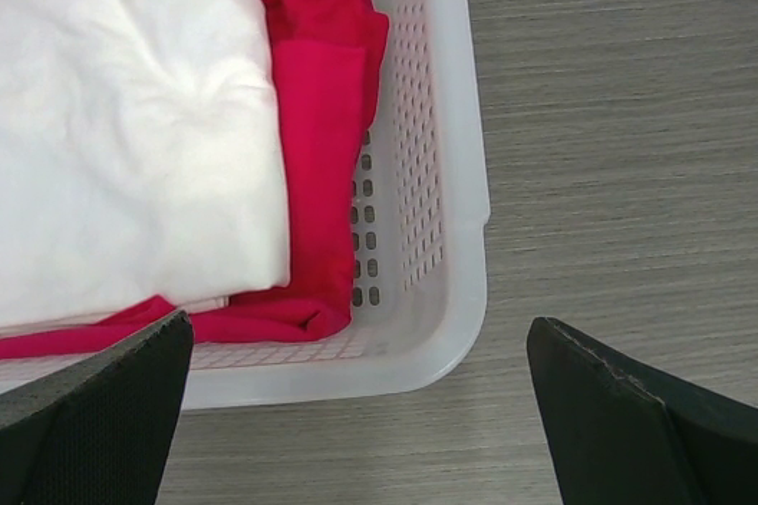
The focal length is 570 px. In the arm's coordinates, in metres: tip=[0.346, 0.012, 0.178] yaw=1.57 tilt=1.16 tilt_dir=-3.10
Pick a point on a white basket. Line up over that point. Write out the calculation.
White basket: at (419, 218)
Where the gripper would land: (380, 352)
Offset right in the image ≈ 0.015 m
Offset up in the image ≈ 0.064 m
Image right, in the arm's axes = (cos(yaw), sin(yaw)) = (cos(1.57), sin(1.57)) = (0.001, 1.000)
Image up, in the arm's axes = (-sin(yaw), cos(yaw)) = (-1.000, 0.001)
Move = offset right × image right + offset up × image up = 0.015 × (0.001, 1.000) + 0.064 × (-1.000, 0.001) = (-0.064, 0.015) m
New position = tip + move = (0.346, 0.012) + (-0.064, 0.015) = (0.282, 0.027) m
Distance to move = √((-0.064)² + 0.015²) = 0.066 m
Lined up already (within 0.02 m)? 0.066 ≥ 0.02, so no
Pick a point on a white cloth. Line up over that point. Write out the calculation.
White cloth: at (104, 170)
Where the gripper would land: (380, 352)
Offset right in the image ≈ -0.140 m
Offset up in the image ≈ 0.095 m
Image right, in the arm's axes = (cos(yaw), sin(yaw)) = (cos(1.57), sin(1.57)) = (0.001, 1.000)
Image up, in the arm's axes = (-sin(yaw), cos(yaw)) = (-1.000, 0.001)
Move = offset right × image right + offset up × image up = -0.140 × (0.001, 1.000) + 0.095 × (-1.000, 0.001) = (-0.095, -0.140) m
New position = tip + move = (0.346, 0.012) + (-0.095, -0.140) = (0.251, -0.128) m
Distance to move = √((-0.095)² + (-0.140)²) = 0.169 m
Lined up already (within 0.02 m)? 0.169 ≥ 0.02, so no
